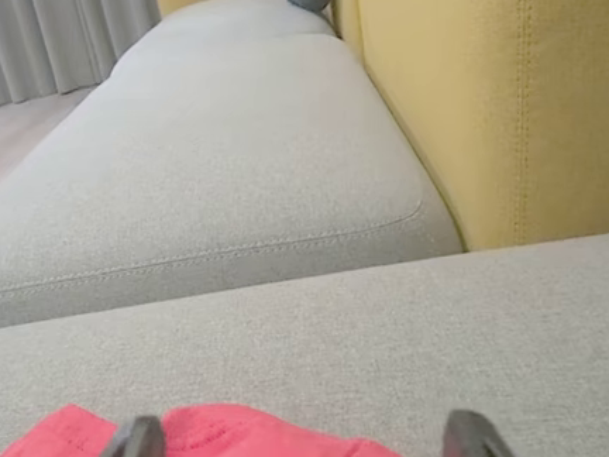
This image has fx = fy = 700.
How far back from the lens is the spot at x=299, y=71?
1.23 m
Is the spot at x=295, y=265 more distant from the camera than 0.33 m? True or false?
true
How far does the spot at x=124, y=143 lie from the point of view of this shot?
0.91 m
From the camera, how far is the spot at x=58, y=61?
3.80 m
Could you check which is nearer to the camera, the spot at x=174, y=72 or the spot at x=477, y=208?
the spot at x=477, y=208
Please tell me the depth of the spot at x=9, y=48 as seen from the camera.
3.75 m
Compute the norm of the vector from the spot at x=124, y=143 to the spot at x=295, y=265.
0.38 m
